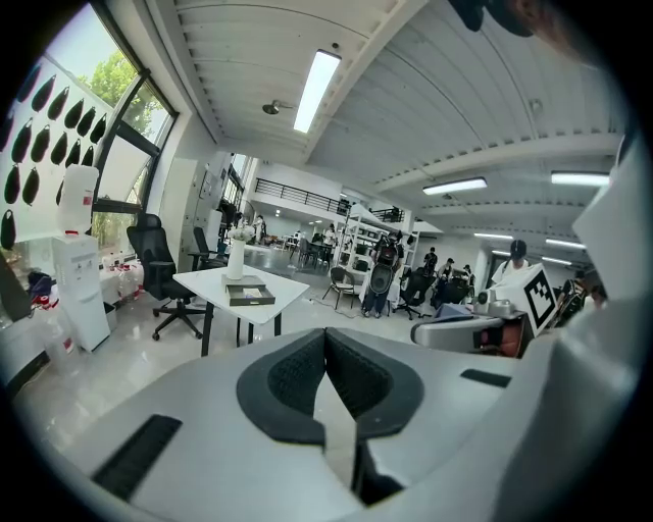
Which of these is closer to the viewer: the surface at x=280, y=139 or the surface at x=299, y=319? the surface at x=299, y=319
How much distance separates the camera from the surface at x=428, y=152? about 6.3 ft
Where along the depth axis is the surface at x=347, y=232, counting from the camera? about 12.0 ft
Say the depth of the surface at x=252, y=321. about 1.9 ft
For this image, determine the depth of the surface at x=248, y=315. about 2.0 ft
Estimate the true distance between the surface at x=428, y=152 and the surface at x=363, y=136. about 3.5 ft
